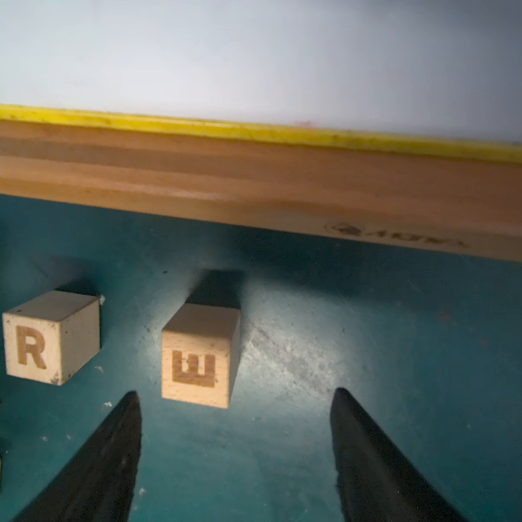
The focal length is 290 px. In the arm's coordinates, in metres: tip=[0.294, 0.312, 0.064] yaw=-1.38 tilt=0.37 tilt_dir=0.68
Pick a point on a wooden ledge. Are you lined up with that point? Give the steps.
Wooden ledge: at (500, 211)
Spot straight below the gripper: (244, 354)
Gap right in the image ~ 0.065 m
Gap up in the image ~ 0.063 m
Image right, in the arm's axes = (cos(yaw), sin(yaw)) = (cos(-1.38), sin(-1.38)) = (0.190, -0.982)
Image up, in the arm's axes = (-sin(yaw), cos(yaw)) = (0.982, 0.190)
Move = gap right * image right + gap up * image up = 0.065 * (0.190, -0.982) + 0.063 * (0.982, 0.190) = (0.074, -0.052) m
Goal = tip + move = (0.294, 0.312) + (0.074, -0.052) = (0.368, 0.260) m
Distance to move = sqrt(0.074**2 + (-0.052)**2) = 0.090 m
Lined up (within 0.02 m)? 0.090 >= 0.02, so no
